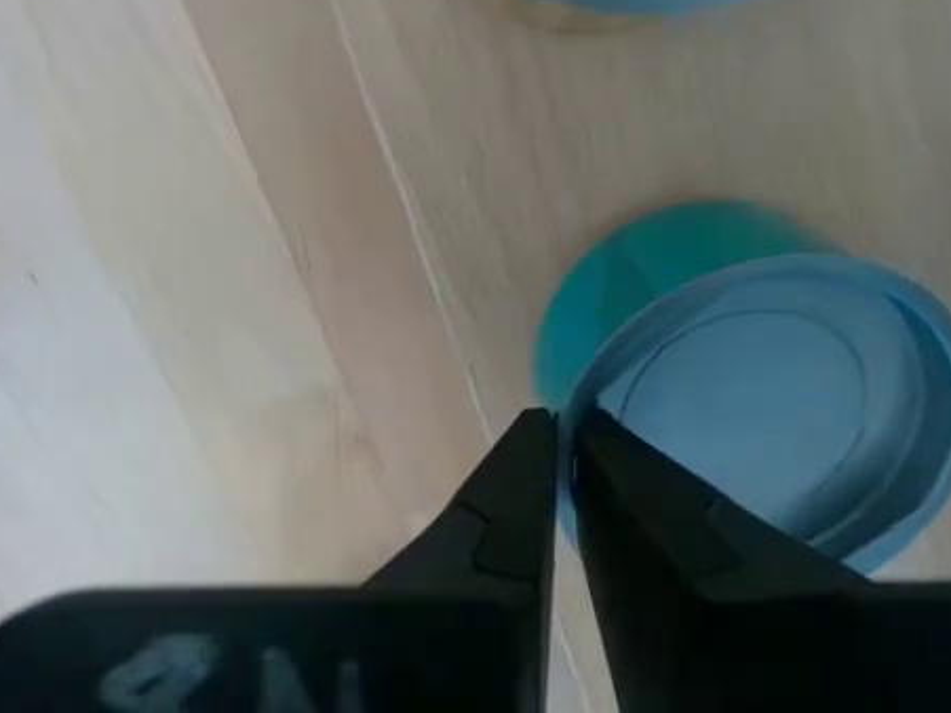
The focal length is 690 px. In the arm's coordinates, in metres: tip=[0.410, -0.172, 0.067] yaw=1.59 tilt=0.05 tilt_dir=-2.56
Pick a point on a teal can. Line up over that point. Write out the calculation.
Teal can: at (768, 384)
Going straight down, the gripper lands at: (549, 378)
Error right in the image ≈ 0.035 m
Error up in the image ≈ 0.008 m
Image right, in the arm's axes = (cos(yaw), sin(yaw)) = (cos(1.59), sin(1.59)) = (-0.019, 1.000)
Image up, in the arm's axes = (-sin(yaw), cos(yaw)) = (-1.000, -0.019)
Move = error right × image right + error up × image up = 0.035 × (-0.019, 1.000) + 0.008 × (-1.000, -0.019) = (-0.009, 0.035) m
Goal = tip + move = (0.410, -0.172) + (-0.009, 0.035) = (0.401, -0.137) m
Distance to move = √((-0.009)² + 0.035²) = 0.036 m
Lined up before the move (within 0.02 m)? 0.036 ≥ 0.02, so no
